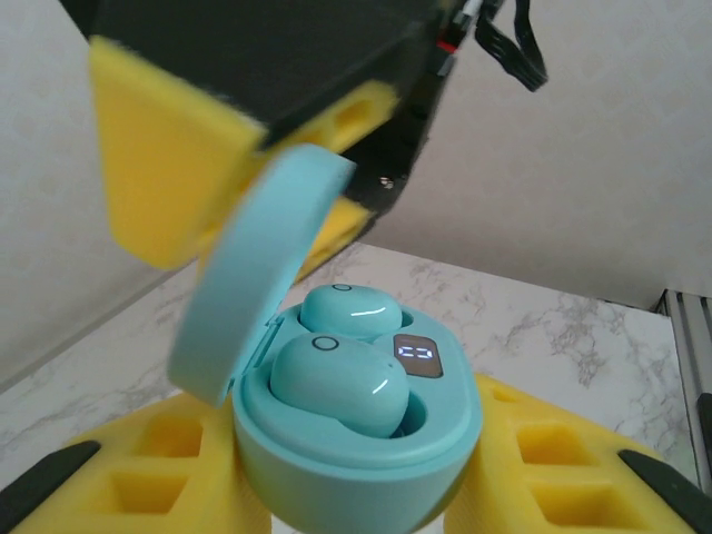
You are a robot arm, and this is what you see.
range delta pixel x=463, y=195 minus the charging case at pixel x=366, y=451 = 66.5 cm
range delta pixel x=446, y=160 minus pixel x=162, y=343 = 13.6 cm
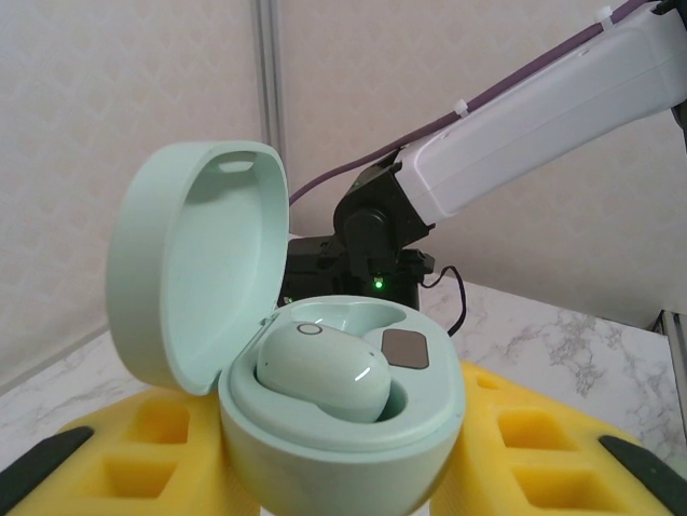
range delta pixel x=123, y=116 minus the charging case at pixel x=343, y=452 = 52.5 cm
